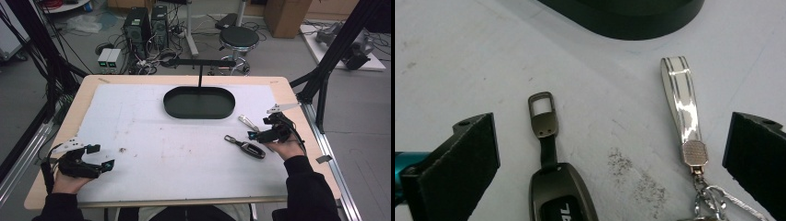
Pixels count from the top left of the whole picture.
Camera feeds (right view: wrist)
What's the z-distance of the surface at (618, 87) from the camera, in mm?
206 mm
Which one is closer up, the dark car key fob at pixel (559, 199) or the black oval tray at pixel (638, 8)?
the dark car key fob
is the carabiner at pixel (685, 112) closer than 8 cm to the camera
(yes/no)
no
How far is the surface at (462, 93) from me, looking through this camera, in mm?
212 mm
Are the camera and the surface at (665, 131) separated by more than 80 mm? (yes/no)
yes
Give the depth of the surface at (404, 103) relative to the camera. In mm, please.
209 mm
